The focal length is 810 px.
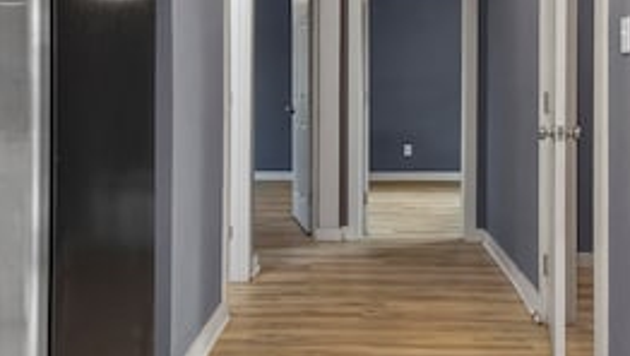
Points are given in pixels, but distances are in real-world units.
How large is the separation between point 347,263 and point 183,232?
2.17 metres

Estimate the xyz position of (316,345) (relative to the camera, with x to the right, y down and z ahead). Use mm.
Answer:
(12, 691, 3479)

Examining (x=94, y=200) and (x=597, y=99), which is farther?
(x=597, y=99)

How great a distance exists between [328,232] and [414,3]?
4.47 meters

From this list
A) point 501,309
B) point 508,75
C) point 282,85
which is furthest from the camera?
point 282,85

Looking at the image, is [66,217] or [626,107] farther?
[626,107]

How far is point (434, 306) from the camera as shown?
4.06 meters

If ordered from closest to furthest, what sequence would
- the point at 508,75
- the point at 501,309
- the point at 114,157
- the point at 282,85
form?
the point at 114,157, the point at 501,309, the point at 508,75, the point at 282,85

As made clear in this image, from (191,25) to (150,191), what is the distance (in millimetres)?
793

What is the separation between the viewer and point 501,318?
3.81 meters

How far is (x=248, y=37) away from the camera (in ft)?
14.5

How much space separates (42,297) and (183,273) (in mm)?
1245

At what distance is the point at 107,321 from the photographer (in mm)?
2173

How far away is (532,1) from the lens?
3.94 m

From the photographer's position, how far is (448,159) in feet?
31.5

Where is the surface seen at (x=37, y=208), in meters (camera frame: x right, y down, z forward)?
(-0.59, 0.06, 1.78)

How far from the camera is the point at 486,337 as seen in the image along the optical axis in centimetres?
353

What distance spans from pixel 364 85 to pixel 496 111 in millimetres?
1030

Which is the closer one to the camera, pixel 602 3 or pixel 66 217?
pixel 66 217

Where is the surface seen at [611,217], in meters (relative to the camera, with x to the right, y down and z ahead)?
(0.99, 0.13, 2.66)

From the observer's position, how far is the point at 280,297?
169 inches

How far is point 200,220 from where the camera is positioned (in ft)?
11.0

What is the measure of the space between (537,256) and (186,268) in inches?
69.2
